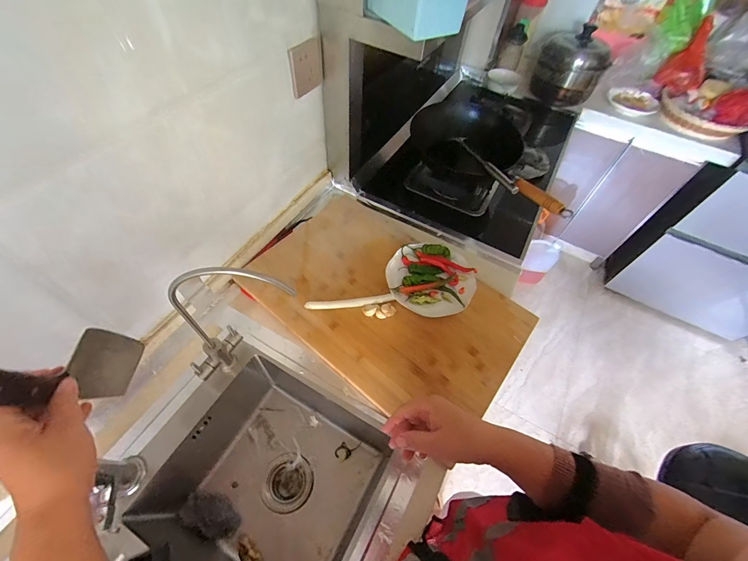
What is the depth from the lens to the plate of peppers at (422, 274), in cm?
75.9
